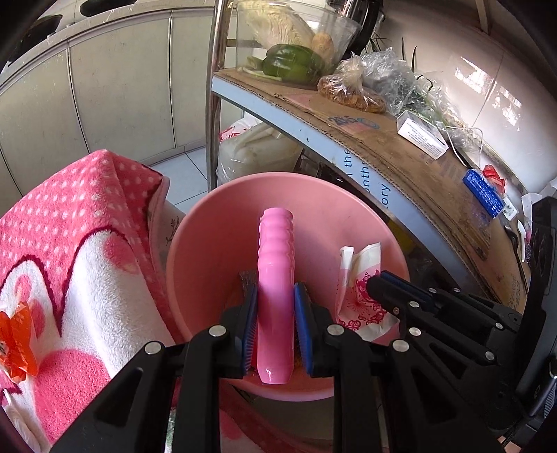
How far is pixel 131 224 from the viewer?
16.0 centimetres

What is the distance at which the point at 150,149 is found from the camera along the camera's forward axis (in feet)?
2.599

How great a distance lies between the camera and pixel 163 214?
0.814ft

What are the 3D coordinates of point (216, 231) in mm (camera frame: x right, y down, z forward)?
(-64, -6, 224)

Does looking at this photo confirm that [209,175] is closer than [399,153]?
No

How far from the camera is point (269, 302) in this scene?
117mm

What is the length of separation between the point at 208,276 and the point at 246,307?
0.466 ft

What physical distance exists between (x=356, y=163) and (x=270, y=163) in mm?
267

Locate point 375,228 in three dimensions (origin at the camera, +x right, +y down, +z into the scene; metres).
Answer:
(0.111, -0.010, 0.224)

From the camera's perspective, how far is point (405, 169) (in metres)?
0.183

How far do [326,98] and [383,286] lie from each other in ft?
0.957

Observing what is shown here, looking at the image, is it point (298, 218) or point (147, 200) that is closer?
point (147, 200)

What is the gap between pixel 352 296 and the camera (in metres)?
0.158

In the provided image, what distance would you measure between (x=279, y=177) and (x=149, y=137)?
838 mm

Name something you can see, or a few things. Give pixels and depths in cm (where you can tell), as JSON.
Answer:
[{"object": "pink dotted blanket", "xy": [70, 251]}, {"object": "ribbed pink tube", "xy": [276, 265], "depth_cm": 12.6}, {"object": "orange wrapper", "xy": [16, 342]}, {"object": "open pink bucket", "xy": [209, 244], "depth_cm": 21.6}]

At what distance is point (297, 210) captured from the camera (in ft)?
0.889

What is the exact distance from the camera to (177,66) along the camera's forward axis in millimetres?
574

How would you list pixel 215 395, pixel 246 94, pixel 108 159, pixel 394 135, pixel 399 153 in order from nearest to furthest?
pixel 215 395
pixel 108 159
pixel 399 153
pixel 394 135
pixel 246 94
